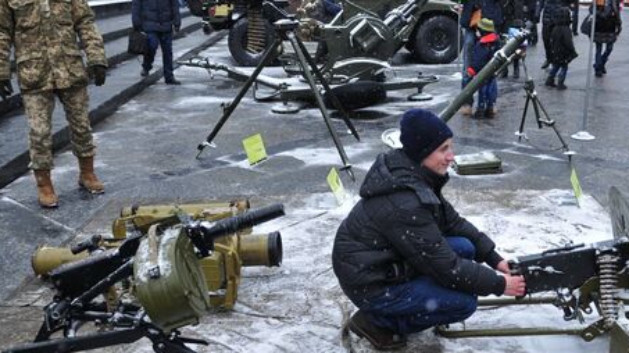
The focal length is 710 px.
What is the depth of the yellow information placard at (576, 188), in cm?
530.9
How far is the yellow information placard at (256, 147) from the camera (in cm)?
620.7
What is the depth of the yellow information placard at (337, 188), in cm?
529.7
